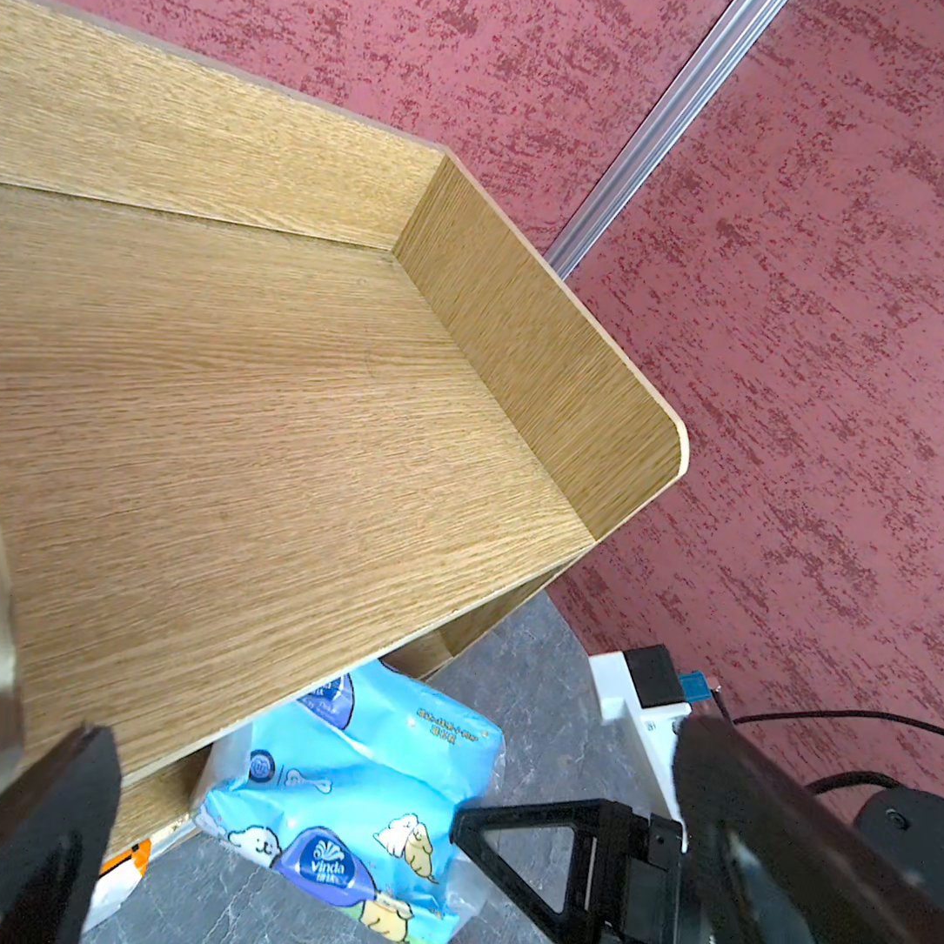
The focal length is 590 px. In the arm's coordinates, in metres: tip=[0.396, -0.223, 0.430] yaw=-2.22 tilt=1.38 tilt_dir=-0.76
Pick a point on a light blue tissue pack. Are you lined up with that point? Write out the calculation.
Light blue tissue pack: pixel (346, 813)
Going straight down, the gripper lands at: (210, 901)
Offset right in the image ≈ 0.086 m
Offset up in the image ≈ 0.062 m
Image right, in the arm's axes = (cos(yaw), sin(yaw)) = (cos(-2.22), sin(-2.22)) = (-0.605, -0.797)
Image up, in the arm's axes = (-sin(yaw), cos(yaw)) = (0.797, -0.605)
Move = offset right × image right + offset up × image up = 0.086 × (-0.605, -0.797) + 0.062 × (0.797, -0.605) = (-0.003, -0.106) m
Goal = tip + move = (0.396, -0.223) + (-0.003, -0.106) = (0.393, -0.329) m
Distance to move = √((-0.003)² + (-0.106)²) = 0.106 m
Lined up (within 0.02 m)? 0.106 ≥ 0.02, so no
